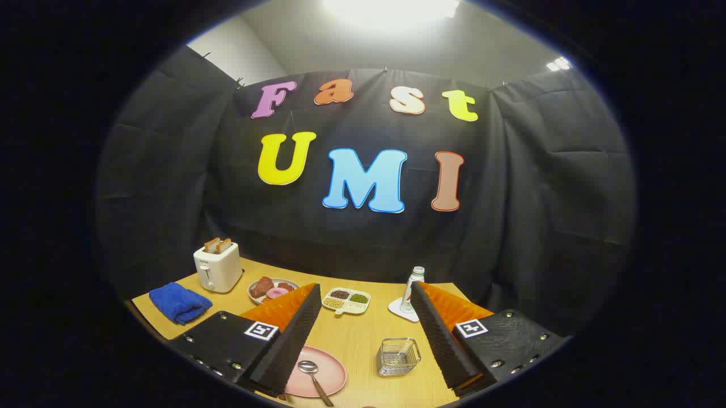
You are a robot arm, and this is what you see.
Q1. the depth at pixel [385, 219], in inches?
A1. 31.3 inches.

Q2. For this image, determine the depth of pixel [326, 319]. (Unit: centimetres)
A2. The depth is 47.8 centimetres.

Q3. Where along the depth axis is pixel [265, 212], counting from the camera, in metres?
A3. Roughly 0.821 metres.

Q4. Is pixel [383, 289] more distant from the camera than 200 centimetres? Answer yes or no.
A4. No

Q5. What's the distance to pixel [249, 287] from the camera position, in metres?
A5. Approximately 0.515 metres.

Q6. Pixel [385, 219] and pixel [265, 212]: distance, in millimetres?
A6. Roughly 584 millimetres in a straight line.

